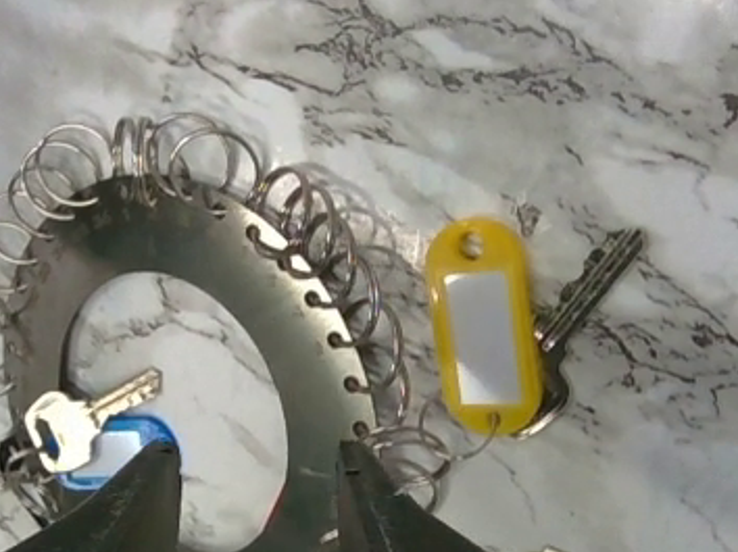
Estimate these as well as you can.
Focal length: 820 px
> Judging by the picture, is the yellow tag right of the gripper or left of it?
right
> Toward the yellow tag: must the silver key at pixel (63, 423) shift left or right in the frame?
right
